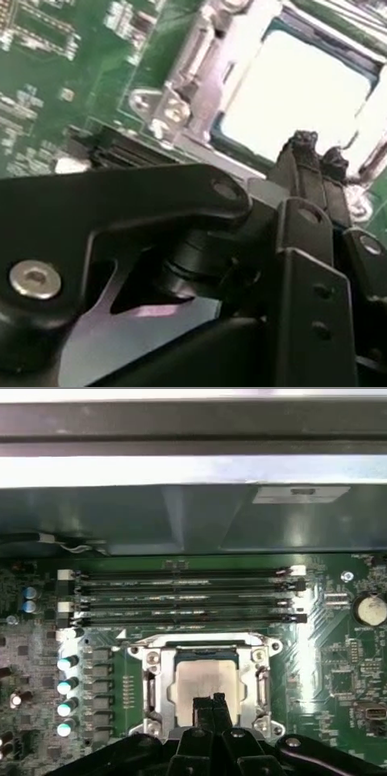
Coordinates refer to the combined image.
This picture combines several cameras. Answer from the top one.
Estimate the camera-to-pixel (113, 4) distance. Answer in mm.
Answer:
I'd estimate 193 mm.
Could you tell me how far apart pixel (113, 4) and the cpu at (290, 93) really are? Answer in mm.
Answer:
My estimate is 66 mm.
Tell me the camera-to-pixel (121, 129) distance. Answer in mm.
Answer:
Close to 217 mm.
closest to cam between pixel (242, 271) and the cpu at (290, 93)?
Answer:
Pixel (242, 271) is closer.
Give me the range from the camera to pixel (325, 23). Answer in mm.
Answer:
I'd say 181 mm.
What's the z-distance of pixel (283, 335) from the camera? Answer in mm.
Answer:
About 75 mm.
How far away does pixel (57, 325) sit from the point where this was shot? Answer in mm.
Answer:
It's 71 mm away.
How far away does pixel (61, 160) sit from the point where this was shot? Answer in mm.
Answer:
Somewhere near 208 mm.
